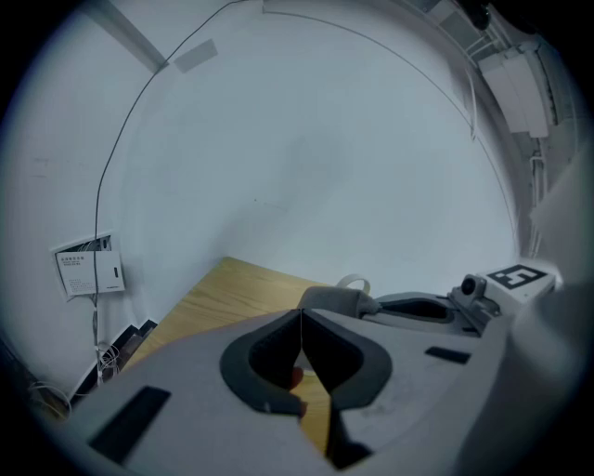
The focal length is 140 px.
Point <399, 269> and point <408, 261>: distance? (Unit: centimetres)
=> 6.7 cm
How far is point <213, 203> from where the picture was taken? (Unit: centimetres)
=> 46.9 cm
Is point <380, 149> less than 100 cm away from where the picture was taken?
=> yes
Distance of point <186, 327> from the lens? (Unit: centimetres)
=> 19.7 cm
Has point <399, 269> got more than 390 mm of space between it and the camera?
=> yes
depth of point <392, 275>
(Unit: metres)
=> 0.615 m
